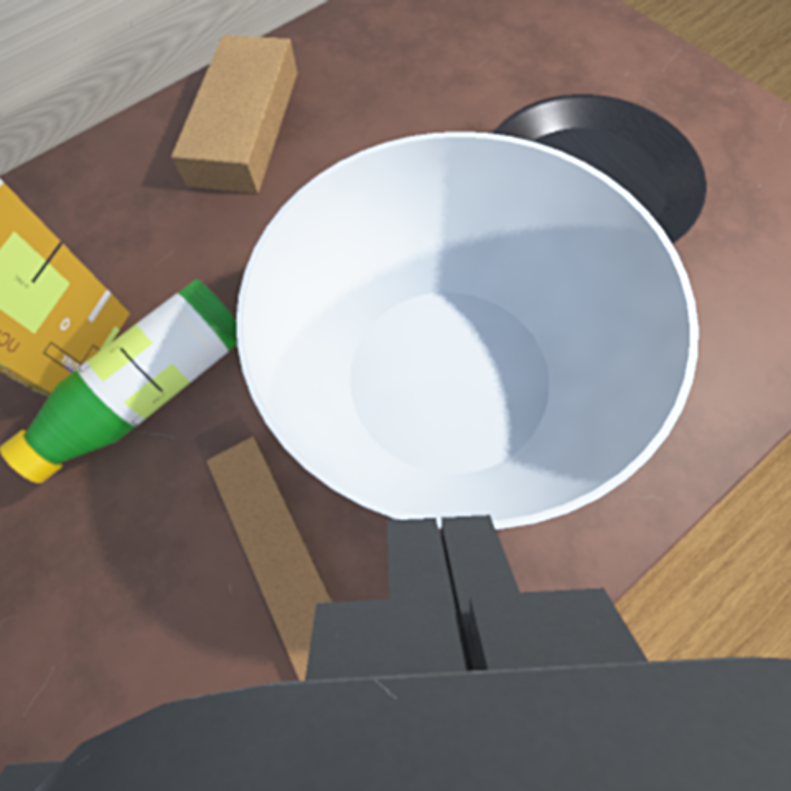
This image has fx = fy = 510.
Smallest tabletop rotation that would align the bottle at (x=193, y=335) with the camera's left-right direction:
45°
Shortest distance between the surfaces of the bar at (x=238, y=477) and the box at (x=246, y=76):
202 millimeters
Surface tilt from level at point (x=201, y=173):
90°
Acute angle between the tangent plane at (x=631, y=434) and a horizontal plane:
74°
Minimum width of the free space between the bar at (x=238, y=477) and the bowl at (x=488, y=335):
47 millimeters
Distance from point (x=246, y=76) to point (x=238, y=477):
320 millimeters
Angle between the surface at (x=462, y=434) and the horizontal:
0°
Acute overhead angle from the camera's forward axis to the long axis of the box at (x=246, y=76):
13°
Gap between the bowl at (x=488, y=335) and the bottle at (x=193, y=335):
44 millimeters
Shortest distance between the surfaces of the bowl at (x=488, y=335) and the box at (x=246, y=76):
119 millimeters
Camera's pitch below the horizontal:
68°
